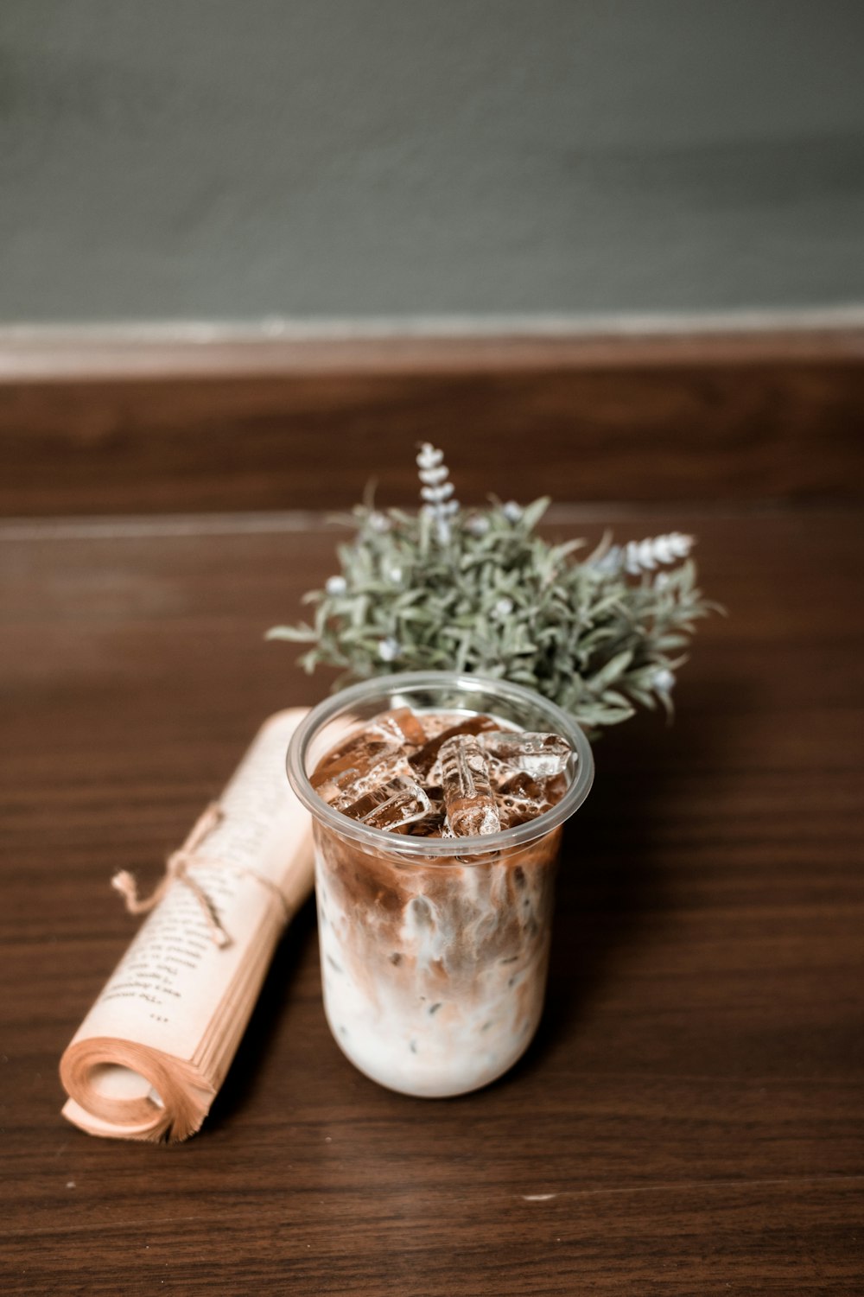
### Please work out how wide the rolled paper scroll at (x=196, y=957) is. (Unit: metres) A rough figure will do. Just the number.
0.06

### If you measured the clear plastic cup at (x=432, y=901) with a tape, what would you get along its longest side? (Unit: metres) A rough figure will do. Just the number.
0.13

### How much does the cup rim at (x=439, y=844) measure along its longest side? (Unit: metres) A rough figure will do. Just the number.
0.09

